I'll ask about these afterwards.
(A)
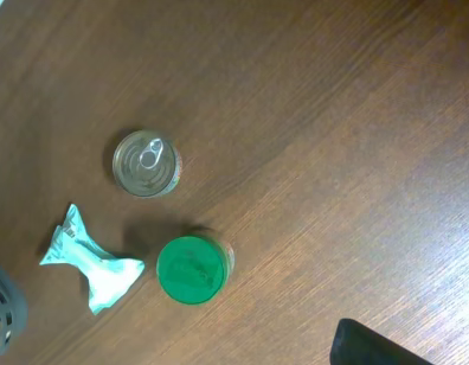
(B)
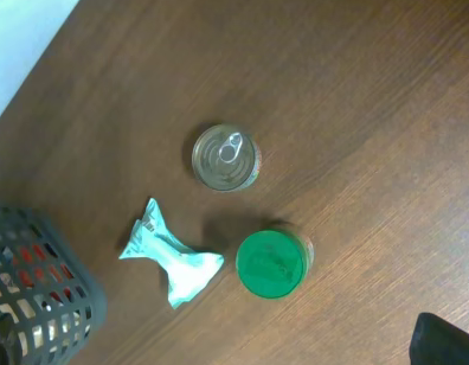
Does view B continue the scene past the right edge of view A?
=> no
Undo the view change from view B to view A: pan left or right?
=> left
